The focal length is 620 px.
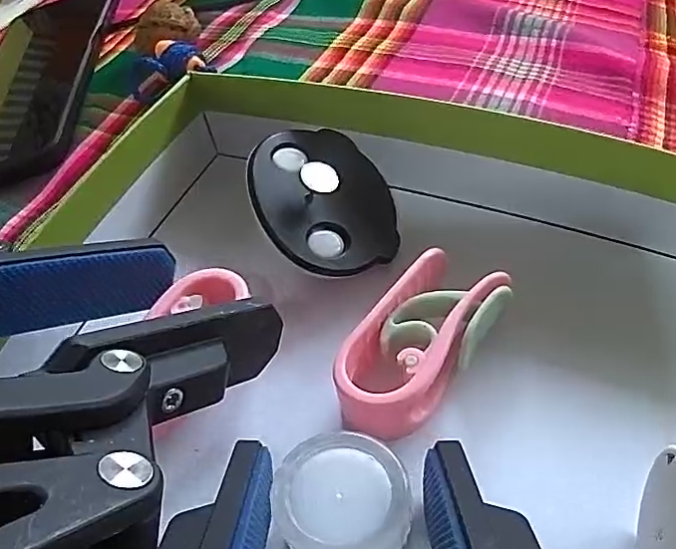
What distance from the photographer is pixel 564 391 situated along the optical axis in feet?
0.45

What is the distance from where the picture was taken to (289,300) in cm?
16.5

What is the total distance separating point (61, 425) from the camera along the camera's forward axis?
79mm

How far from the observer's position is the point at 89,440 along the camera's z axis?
0.08 metres

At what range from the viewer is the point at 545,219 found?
16.6 centimetres

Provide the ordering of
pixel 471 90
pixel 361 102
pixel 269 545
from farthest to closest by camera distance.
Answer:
pixel 471 90 → pixel 361 102 → pixel 269 545

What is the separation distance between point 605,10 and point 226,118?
18.7 centimetres

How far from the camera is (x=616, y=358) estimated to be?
0.14 metres

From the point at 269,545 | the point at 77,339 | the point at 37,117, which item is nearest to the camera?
the point at 77,339

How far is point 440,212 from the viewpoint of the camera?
177mm

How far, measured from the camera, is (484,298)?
13.7 cm

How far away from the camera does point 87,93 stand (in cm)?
25.8

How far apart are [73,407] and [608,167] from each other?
0.436 ft

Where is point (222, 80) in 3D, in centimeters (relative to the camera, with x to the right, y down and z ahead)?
(-3.6, -6.1, 18.3)

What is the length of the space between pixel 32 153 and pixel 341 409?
0.17 m

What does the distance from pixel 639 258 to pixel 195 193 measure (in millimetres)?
139

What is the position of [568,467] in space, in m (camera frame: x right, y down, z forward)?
(0.051, 0.042, 0.125)

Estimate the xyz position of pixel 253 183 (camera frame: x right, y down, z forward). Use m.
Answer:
(-0.022, -0.024, 0.159)

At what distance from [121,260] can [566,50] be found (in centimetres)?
18.7

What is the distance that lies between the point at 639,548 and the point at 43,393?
0.11 m

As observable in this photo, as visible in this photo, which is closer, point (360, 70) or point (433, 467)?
point (433, 467)

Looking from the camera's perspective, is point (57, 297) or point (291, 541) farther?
point (57, 297)

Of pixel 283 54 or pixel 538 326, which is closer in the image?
pixel 538 326
